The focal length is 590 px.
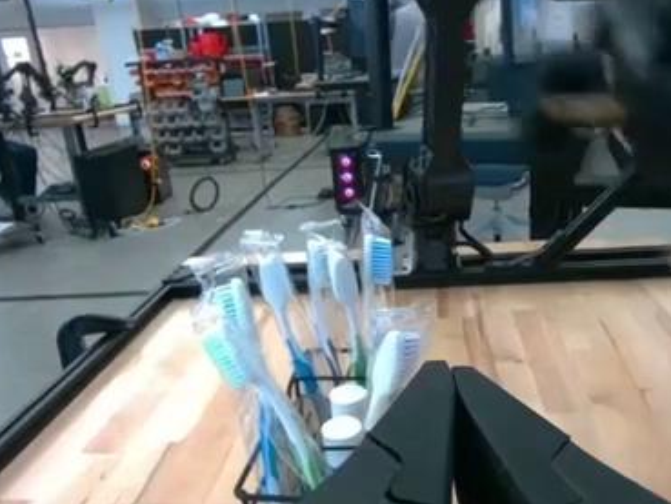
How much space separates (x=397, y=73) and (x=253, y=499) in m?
1.013

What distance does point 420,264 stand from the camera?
0.768 meters

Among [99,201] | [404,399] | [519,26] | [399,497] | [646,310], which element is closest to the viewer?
[399,497]

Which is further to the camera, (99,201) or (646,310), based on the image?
(99,201)

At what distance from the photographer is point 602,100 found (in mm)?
307

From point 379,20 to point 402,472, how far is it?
1.104 meters

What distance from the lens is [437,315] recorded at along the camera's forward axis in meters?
0.671

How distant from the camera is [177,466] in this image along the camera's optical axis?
47.3 centimetres

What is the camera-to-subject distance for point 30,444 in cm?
52.4

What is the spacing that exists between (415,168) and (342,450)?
488 millimetres

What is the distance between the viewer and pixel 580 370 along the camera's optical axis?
0.530m

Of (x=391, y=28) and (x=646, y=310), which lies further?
(x=391, y=28)

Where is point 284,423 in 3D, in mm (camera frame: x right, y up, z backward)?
(-23, -80, -274)

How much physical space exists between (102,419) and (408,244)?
1.393ft

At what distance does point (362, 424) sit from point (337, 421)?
19 millimetres

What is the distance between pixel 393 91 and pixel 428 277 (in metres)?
0.504

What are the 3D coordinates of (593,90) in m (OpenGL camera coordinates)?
(0.139, 0.087, -0.306)

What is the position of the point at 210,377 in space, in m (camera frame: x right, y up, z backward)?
(-0.123, -0.126, -0.595)

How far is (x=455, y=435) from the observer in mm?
84

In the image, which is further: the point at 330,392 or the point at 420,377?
the point at 330,392

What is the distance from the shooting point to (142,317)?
72.6 centimetres

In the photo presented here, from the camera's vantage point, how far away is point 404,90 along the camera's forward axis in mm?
1171

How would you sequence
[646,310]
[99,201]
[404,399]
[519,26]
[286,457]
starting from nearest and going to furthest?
[404,399], [286,457], [646,310], [519,26], [99,201]
